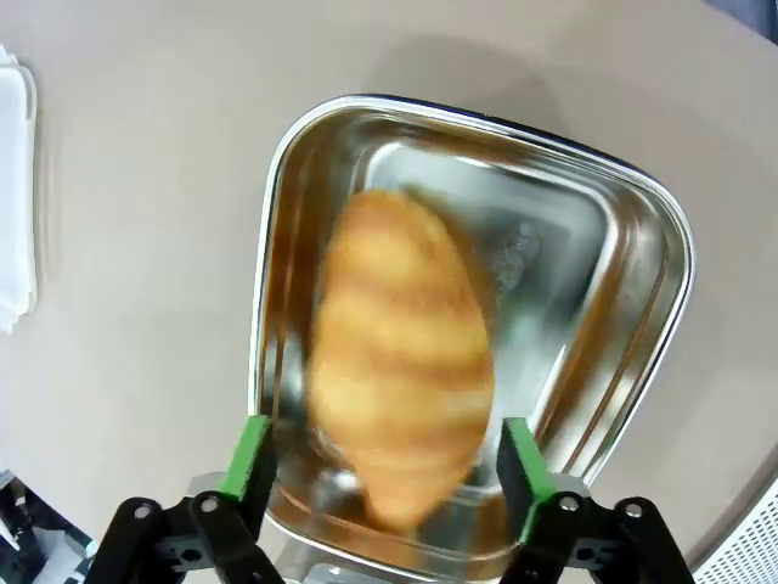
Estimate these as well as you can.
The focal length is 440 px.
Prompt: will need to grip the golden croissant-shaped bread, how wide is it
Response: 6.6 centimeters

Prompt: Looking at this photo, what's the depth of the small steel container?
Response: 15.5 centimeters

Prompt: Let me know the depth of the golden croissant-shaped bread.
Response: 14.4 centimeters

